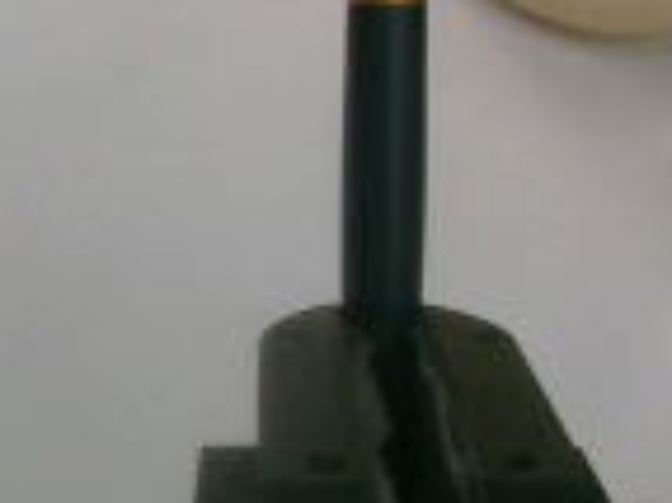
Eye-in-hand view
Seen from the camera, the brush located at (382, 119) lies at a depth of 8.5 cm.
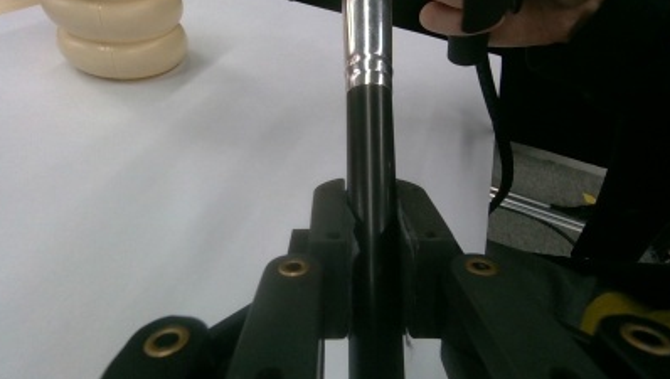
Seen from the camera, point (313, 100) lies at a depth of 33.4 cm.
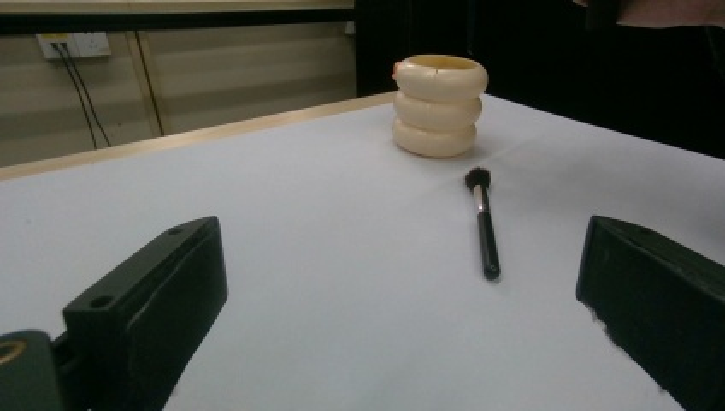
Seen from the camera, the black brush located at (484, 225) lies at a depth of 30.0 cm.
